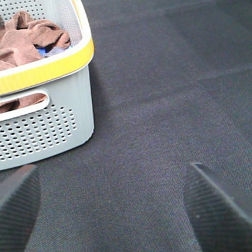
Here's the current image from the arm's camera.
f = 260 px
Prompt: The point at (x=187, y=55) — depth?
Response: 58.2 cm

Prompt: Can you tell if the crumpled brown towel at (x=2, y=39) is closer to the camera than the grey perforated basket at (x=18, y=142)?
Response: nope

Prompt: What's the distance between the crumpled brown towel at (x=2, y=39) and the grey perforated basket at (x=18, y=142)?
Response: 26.9 cm

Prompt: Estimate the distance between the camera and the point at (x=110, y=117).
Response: 46.8 cm

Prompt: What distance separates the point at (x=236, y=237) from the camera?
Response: 8.1 cm

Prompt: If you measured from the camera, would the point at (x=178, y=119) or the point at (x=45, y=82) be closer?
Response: the point at (x=45, y=82)

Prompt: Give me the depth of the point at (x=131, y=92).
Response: 51.0 cm

